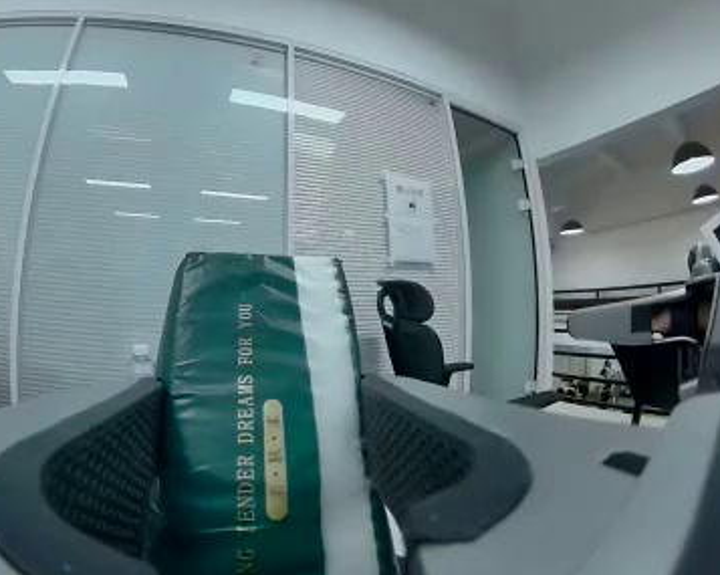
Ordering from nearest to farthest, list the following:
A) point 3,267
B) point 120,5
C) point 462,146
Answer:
point 3,267 < point 120,5 < point 462,146

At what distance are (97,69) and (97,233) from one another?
76.9 centimetres

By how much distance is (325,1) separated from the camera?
4.573 feet

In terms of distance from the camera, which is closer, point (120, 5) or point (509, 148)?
point (120, 5)

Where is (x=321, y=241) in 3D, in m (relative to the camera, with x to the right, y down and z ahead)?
(-0.163, -0.202, 1.327)

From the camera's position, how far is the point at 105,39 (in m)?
0.750

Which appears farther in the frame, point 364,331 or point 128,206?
point 364,331

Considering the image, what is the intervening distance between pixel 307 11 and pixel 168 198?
1413 mm

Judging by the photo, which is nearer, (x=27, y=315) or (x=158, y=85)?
(x=27, y=315)

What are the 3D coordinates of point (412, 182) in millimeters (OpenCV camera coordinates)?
(300, -550, 1621)

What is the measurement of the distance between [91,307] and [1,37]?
1441mm

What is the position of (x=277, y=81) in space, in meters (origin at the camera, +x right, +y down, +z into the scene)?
(-0.344, -0.992, 1.220)

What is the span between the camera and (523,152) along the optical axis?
7.522 ft

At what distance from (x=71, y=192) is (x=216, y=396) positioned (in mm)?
1267

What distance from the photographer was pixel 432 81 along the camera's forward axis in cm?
179.3

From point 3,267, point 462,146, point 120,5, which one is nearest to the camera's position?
point 3,267

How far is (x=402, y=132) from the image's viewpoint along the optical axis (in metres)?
1.618

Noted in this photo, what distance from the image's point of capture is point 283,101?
123.3 cm

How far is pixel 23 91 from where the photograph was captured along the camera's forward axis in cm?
56.6

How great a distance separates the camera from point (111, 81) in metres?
0.796

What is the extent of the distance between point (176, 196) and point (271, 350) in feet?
3.835

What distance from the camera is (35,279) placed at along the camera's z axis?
691 mm

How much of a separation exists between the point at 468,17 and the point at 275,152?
93.09 inches
